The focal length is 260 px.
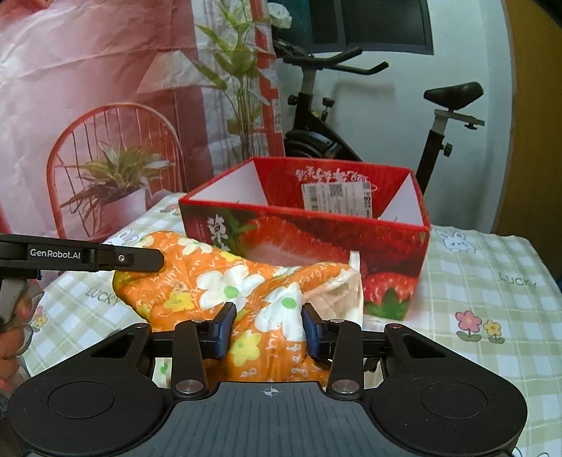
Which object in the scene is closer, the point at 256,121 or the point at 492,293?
the point at 492,293

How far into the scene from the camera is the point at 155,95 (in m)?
0.61

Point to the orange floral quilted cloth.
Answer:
(224, 282)

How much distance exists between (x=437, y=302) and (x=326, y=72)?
4.330ft

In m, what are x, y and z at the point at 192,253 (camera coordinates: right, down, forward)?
(-0.062, 0.017, 0.180)

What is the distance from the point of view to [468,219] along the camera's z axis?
1.11 metres

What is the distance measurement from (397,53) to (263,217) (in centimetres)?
122.9

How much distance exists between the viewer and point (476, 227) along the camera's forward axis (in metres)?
0.96

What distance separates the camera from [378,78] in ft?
3.59

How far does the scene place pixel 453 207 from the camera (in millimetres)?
1144

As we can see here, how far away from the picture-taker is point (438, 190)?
3.815 ft

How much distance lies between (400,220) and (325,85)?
1.21 m

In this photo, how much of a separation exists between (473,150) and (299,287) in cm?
130.0

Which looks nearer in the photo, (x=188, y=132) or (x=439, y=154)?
(x=188, y=132)

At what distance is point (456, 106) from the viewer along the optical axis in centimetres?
70.4

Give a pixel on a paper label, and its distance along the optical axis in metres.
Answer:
(337,197), 0.483 metres

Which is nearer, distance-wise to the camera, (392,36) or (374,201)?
(374,201)

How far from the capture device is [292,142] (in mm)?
1195

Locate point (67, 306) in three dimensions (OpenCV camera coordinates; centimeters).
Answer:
(-36.7, 12.7, 33.0)
